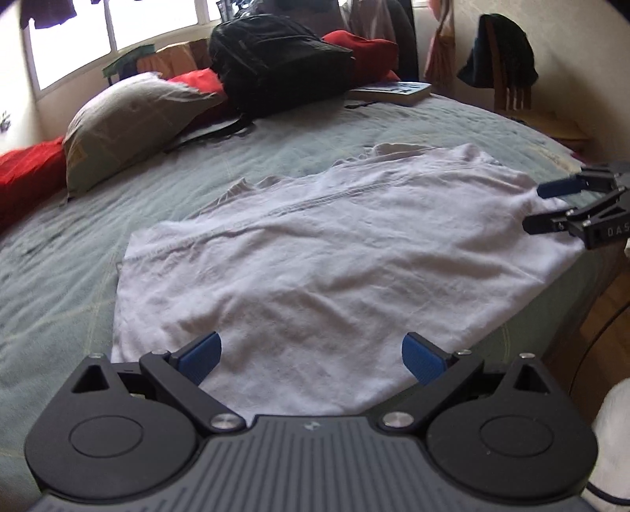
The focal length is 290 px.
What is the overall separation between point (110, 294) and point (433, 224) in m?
0.30

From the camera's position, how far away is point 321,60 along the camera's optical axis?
59.9 centimetres

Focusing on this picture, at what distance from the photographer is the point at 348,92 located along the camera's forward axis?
0.74 meters

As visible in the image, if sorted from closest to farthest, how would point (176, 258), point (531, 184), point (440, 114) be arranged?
point (176, 258) < point (531, 184) < point (440, 114)

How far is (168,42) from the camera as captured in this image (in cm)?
161.7

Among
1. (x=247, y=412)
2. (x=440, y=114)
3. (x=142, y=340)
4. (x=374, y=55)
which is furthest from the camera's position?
(x=374, y=55)

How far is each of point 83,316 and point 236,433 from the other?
254 mm

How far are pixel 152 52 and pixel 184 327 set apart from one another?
75.42 inches

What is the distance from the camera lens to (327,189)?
30.1cm

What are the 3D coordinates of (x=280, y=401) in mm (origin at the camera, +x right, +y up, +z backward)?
(-17, -75, -151)

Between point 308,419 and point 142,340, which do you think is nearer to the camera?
point 308,419

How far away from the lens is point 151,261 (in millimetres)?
242

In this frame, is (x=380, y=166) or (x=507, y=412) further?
(x=380, y=166)

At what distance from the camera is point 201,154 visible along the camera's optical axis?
505 millimetres

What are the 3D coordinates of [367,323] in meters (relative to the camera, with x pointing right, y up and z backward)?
(0.036, -0.037, -0.185)

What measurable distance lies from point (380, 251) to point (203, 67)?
1.91m

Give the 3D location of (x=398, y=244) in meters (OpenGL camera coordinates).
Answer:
(0.067, 0.017, -0.224)

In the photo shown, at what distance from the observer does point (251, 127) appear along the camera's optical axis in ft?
1.95

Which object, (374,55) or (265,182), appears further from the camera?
(374,55)

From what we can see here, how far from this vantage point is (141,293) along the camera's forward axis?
21.2 centimetres

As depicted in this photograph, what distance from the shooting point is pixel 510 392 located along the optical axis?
0.205ft

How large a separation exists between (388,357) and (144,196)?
420 millimetres

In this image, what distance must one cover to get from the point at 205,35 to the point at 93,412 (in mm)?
2649
